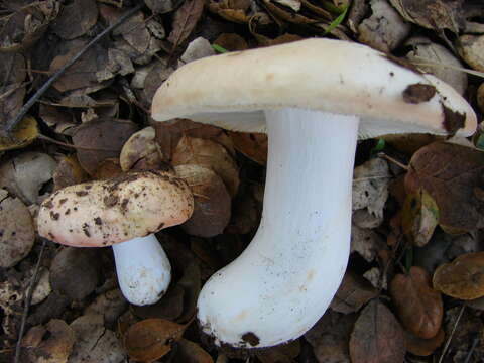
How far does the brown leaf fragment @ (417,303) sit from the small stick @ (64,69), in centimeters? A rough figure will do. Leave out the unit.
20
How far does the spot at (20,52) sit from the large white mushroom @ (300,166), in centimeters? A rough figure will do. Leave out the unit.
15
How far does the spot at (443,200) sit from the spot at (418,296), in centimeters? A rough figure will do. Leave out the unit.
5
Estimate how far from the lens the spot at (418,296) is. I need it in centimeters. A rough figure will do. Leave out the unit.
26
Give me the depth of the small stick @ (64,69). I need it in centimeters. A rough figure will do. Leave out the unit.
27
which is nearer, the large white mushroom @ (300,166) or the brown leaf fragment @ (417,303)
large white mushroom
